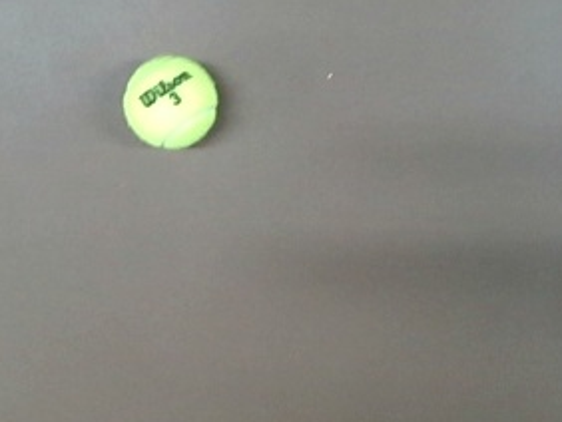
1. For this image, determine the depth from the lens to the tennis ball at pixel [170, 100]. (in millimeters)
546
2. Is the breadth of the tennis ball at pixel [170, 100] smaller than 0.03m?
No
